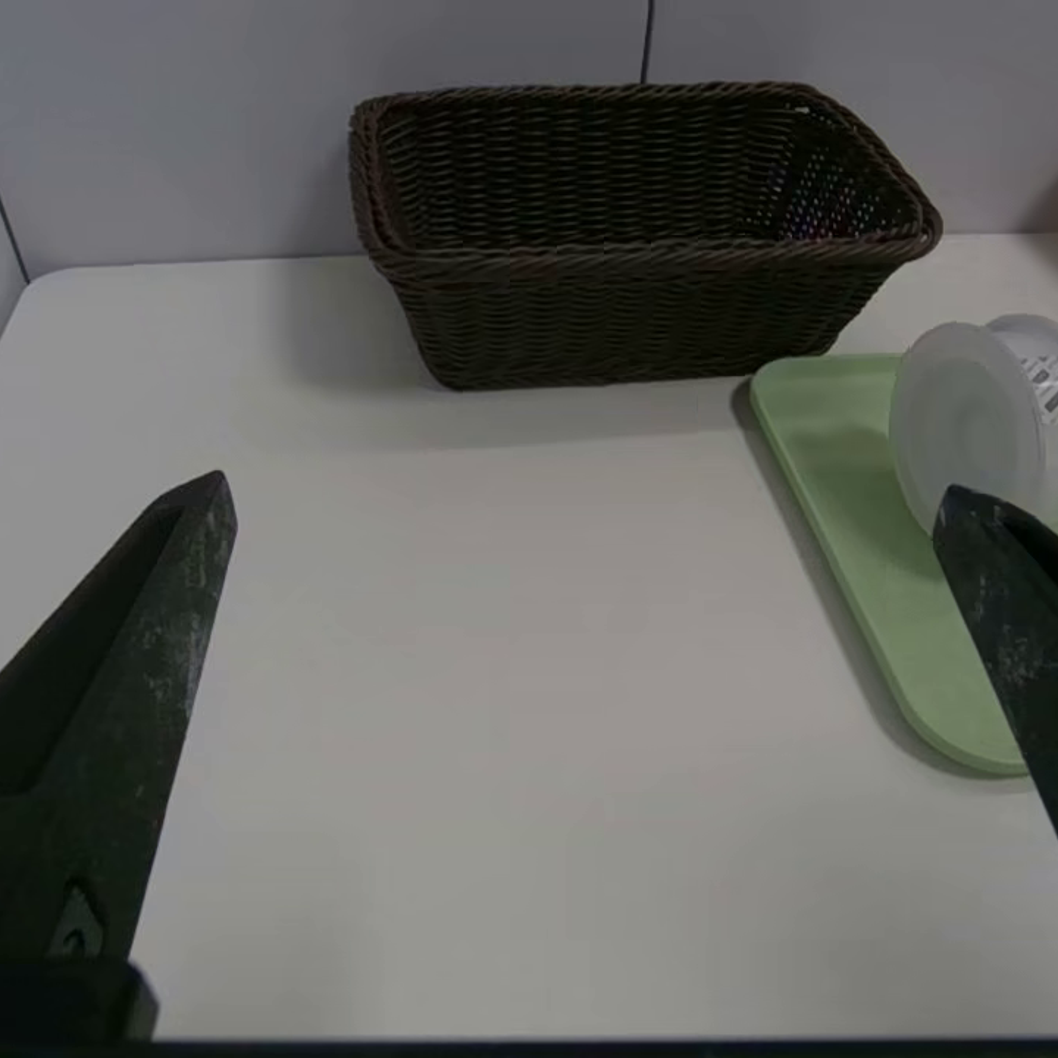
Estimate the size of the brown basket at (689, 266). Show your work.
Real size ~ 29.0 cm
Opposite edges: (363, 243), (939, 219)
Size in pixels = sqrt((939 - 363)**2 + (243 - 219)**2) = 576 px
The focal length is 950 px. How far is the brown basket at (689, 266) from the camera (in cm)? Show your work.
Depth = focal length * real size / size in pixels = 950 * 29.0 / 576 = 47.8 cm
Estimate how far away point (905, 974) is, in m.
0.308
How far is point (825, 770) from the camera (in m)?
0.363
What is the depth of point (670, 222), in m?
0.626
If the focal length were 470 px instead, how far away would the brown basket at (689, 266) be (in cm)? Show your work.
Depth = focal length * real size / size in pixels = 470 * 29.0 / 576 = 23.7 cm
